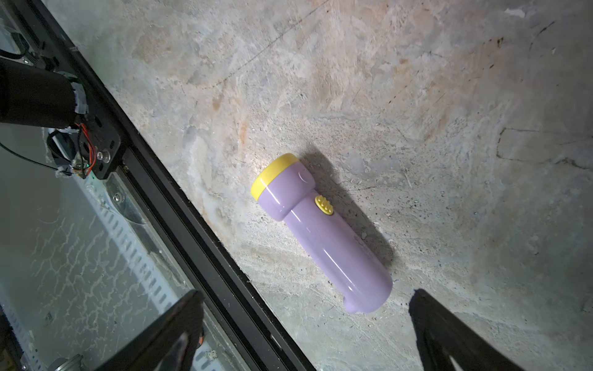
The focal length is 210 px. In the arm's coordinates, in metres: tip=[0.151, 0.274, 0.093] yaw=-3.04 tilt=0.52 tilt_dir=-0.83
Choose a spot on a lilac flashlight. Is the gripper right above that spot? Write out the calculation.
Lilac flashlight: pixel (323, 232)
Where the gripper would land: (327, 257)
Gap right in the image: about -0.003 m
Gap up in the image: about 0.016 m
Image right, in the arm's axes = (cos(yaw), sin(yaw)) = (cos(-3.04), sin(-3.04)) = (-0.995, -0.101)
Image up, in the arm's axes = (-sin(yaw), cos(yaw)) = (0.101, -0.995)
Move = gap right * image right + gap up * image up = -0.003 * (-0.995, -0.101) + 0.016 * (0.101, -0.995) = (0.005, -0.016) m
Target = tip + move = (0.151, 0.274) + (0.005, -0.016) = (0.156, 0.258) m
Distance to move = sqrt(0.005^2 + (-0.016)^2) = 0.017 m
Lined up (within 0.02 m)? 0.017 < 0.02, so yes
